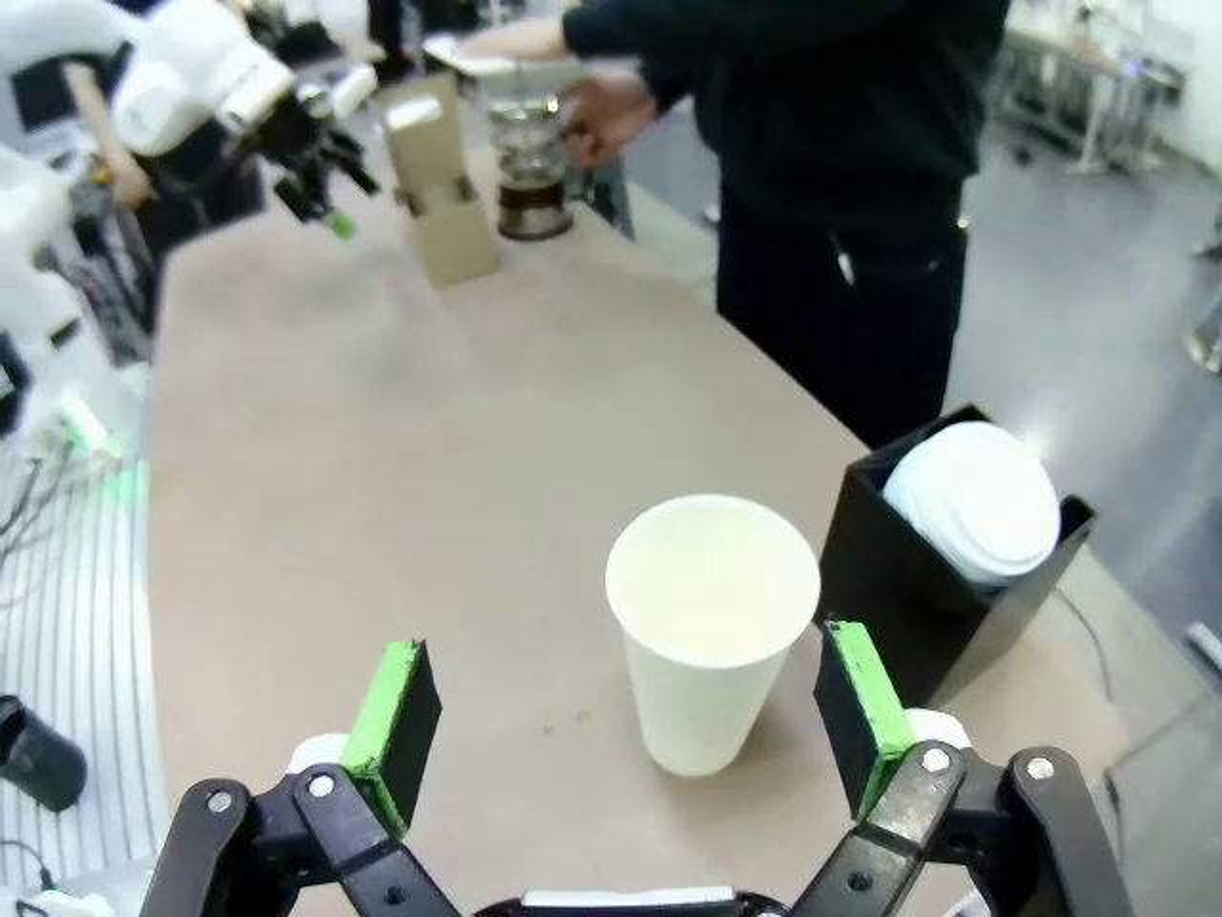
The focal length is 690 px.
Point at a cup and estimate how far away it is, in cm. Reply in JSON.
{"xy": [711, 633], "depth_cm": 34.8}
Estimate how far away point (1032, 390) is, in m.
1.977
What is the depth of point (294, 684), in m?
0.429
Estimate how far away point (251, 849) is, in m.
0.079
